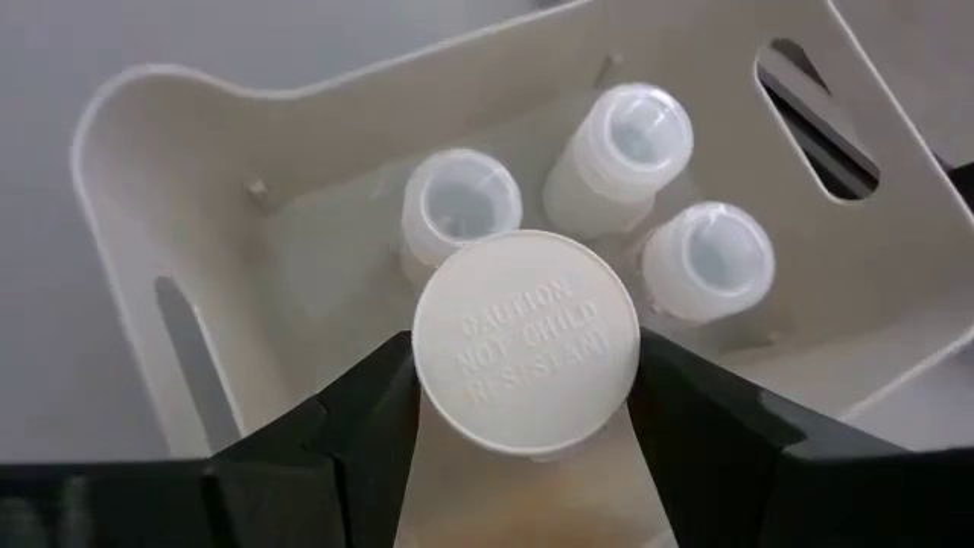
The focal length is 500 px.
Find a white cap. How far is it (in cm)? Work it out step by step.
Position in the image: (525, 324)
Edge pixels: (464, 249), (588, 435)
Span in pixels = sqrt((588 - 464)^2 + (435 - 249)^2) = 224 px
Real span ≈ 4.2 cm
Depth = focal length * real span / span in pixels = 500 * 4.2 / 224 = 9.4 cm
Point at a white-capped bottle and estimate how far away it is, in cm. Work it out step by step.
Position in the image: (627, 152)
Edge pixels: (574, 134), (656, 191)
Span in pixels = sqrt((656 - 574)^2 + (191 - 134)^2) = 100 px
Real span ≈ 3.0 cm
Depth = focal length * real span / span in pixels = 500 * 3.0 / 100 = 15.0 cm
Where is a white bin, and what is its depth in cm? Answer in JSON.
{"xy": [241, 181], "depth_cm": 15.5}
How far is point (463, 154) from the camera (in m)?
0.136
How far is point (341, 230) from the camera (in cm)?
18.7
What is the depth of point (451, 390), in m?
0.091
